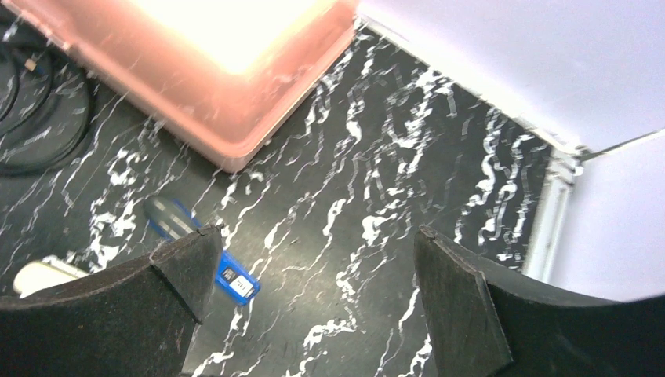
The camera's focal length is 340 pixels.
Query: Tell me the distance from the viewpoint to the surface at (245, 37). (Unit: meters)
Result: About 0.228 meters
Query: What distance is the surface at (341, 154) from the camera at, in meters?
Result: About 0.463 meters
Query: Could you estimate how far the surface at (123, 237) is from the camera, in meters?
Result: About 0.366 meters
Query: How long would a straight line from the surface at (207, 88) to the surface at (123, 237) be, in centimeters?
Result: About 22.2 centimeters
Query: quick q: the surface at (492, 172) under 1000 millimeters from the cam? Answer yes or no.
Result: Yes
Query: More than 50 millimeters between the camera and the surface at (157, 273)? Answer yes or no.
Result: Yes
